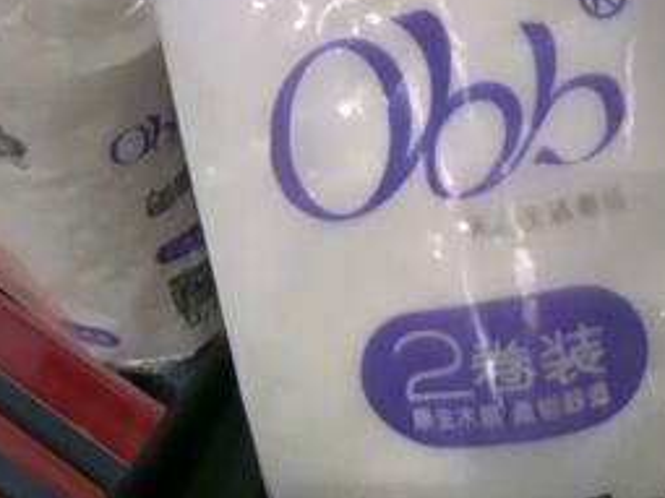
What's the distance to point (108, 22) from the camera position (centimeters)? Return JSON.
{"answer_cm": 25.7}

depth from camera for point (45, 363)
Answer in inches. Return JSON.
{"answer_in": 15.6}

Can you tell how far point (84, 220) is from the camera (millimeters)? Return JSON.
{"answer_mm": 296}

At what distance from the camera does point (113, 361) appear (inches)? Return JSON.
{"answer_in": 14.6}

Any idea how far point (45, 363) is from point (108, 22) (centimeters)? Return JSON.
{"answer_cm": 18.9}

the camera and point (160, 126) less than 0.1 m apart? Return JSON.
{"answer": false}

